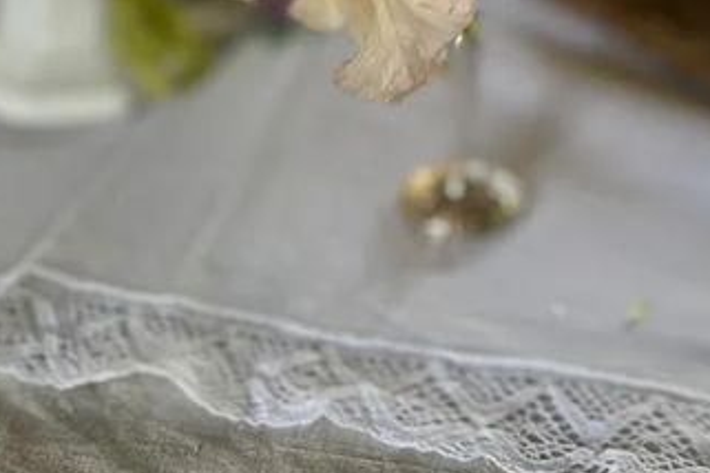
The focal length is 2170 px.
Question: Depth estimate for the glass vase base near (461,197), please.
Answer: 57.1 cm

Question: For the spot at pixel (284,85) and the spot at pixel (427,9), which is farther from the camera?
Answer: the spot at pixel (284,85)

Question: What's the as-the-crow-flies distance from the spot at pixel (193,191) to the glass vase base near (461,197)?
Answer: 7.1 cm

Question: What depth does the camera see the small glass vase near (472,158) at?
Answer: 58.3 cm

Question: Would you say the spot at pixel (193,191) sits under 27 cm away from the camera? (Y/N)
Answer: N

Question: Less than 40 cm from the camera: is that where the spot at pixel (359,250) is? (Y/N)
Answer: N

